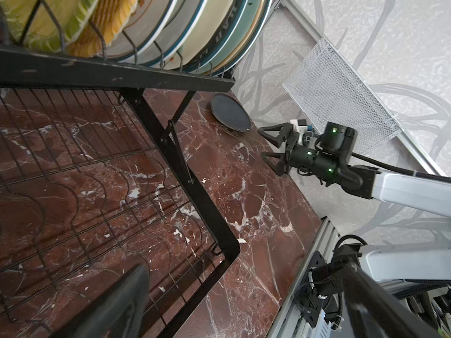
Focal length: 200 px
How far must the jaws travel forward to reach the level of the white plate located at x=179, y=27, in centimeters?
12.5

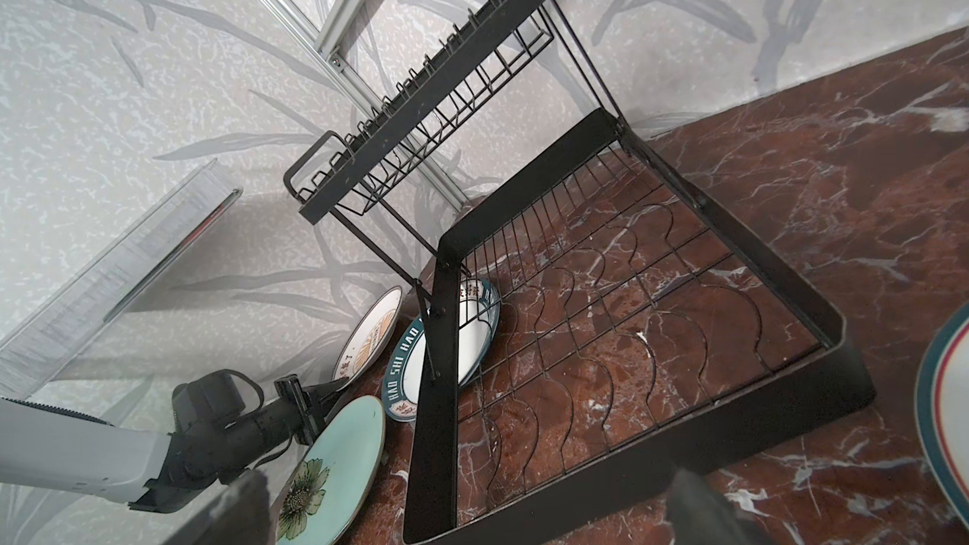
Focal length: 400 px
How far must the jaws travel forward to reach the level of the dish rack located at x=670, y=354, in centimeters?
18.5

